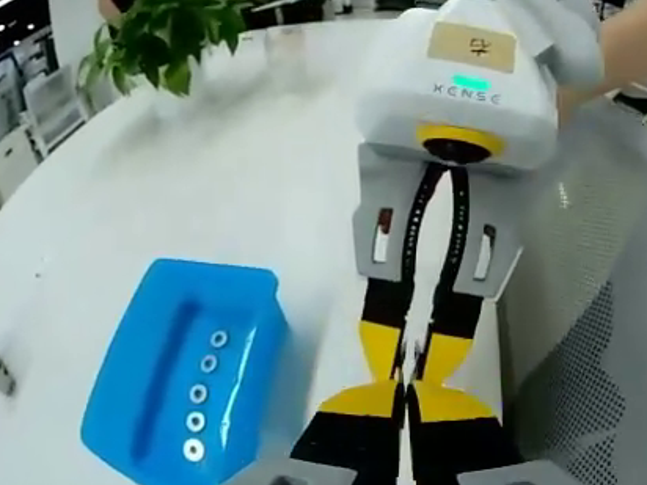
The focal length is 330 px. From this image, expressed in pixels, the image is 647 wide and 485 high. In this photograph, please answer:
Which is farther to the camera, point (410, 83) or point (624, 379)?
point (624, 379)

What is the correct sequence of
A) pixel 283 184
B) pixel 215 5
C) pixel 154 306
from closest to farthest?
1. pixel 154 306
2. pixel 283 184
3. pixel 215 5

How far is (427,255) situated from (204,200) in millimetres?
279

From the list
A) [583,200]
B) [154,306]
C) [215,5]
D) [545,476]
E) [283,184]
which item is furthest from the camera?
[215,5]

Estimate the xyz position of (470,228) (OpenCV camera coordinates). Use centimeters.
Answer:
(6.4, -0.6, 13.6)

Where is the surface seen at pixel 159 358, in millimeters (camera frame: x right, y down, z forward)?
(-143, 96, 243)

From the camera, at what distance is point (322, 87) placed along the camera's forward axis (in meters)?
0.635

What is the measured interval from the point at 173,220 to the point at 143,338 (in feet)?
0.608

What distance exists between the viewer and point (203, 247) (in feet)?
1.114

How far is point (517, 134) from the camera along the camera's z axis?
75 mm

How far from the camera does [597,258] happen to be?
6.94 inches

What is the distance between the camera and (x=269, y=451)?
0.623 feet

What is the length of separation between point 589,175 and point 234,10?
0.651m

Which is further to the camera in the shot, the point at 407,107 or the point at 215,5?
the point at 215,5

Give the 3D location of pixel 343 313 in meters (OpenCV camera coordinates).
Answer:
(0.014, 0.056, 0.259)

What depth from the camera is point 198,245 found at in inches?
13.48

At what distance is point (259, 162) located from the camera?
44.4 cm

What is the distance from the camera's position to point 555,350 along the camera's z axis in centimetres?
19.1

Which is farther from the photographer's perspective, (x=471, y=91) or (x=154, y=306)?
(x=154, y=306)

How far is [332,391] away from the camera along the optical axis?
0.704 feet

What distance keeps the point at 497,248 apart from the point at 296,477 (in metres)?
0.124

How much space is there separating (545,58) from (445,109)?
0.038 m

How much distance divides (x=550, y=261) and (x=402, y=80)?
21.9cm
